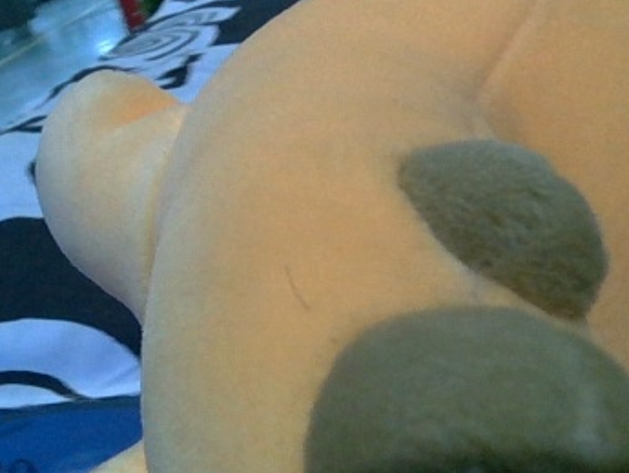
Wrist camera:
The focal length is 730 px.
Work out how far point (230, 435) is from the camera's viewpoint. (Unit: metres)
Roughly 0.064 m.
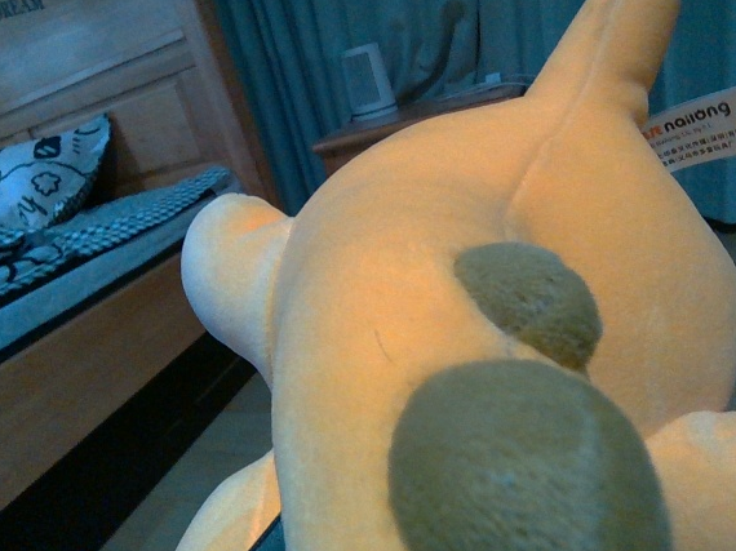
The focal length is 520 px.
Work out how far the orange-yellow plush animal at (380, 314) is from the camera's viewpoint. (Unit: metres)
Roughly 0.071 m.
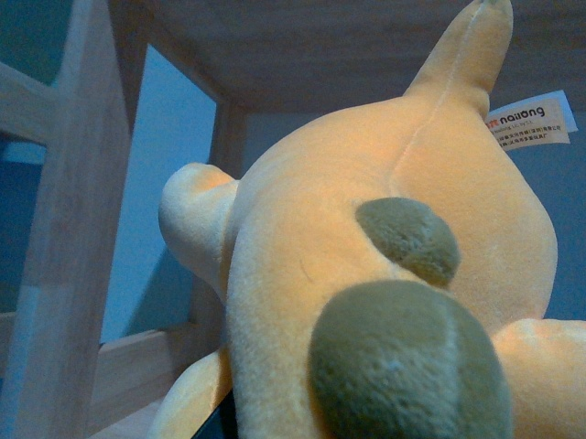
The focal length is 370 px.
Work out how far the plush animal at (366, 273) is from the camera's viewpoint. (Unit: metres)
Roughly 0.065 m.
